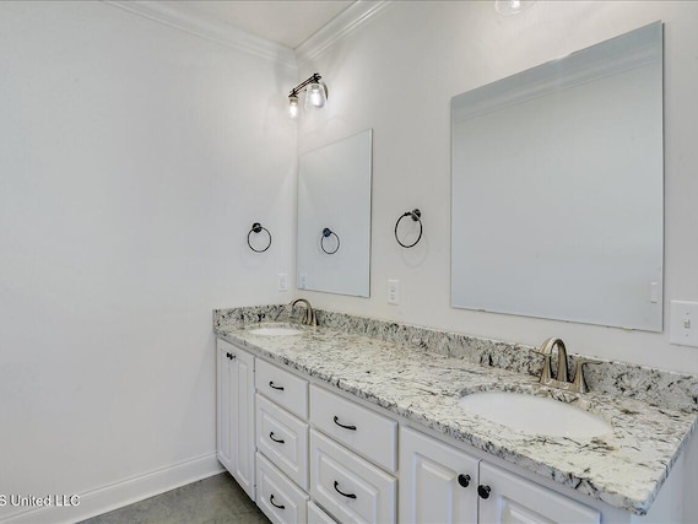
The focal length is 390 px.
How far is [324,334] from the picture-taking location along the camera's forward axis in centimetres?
220

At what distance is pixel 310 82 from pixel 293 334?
4.97ft

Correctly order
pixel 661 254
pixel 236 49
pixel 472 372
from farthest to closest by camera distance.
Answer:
pixel 236 49 → pixel 472 372 → pixel 661 254

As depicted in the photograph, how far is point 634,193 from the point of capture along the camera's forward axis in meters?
1.16

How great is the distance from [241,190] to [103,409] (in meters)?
1.39

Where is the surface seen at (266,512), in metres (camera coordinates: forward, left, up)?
(1.85, 0.38, -1.17)

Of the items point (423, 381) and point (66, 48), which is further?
point (66, 48)

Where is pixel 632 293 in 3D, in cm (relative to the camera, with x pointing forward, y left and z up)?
(117, -87, -10)

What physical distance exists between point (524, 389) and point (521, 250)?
20.1 inches

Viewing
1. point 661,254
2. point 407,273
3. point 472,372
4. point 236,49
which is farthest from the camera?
point 236,49

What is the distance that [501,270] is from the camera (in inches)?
60.2

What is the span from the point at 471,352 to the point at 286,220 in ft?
5.22

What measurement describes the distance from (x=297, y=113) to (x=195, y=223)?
980mm

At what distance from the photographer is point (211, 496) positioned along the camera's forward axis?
7.09 ft

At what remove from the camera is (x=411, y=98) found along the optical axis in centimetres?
189

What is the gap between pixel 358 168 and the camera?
7.20 ft

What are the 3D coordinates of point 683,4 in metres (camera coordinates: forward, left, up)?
(1.07, -0.95, 0.73)

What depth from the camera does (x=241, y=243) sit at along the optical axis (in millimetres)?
2489

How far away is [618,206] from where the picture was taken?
119 centimetres

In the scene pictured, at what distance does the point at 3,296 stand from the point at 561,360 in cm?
230

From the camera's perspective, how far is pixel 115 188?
6.81 ft

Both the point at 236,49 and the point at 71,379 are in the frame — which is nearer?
the point at 71,379

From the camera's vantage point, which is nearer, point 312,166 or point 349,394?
point 349,394
